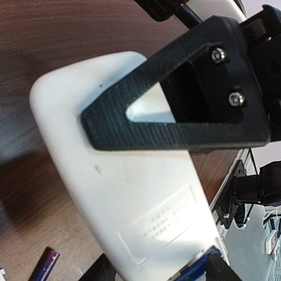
What's the depth of the blue battery at pixel column 188, row 274 in this frame?
~9.0 cm

need to line up on the blue battery at pixel column 188, row 274, how much each way
right: 1.4 cm; down: 0.4 cm

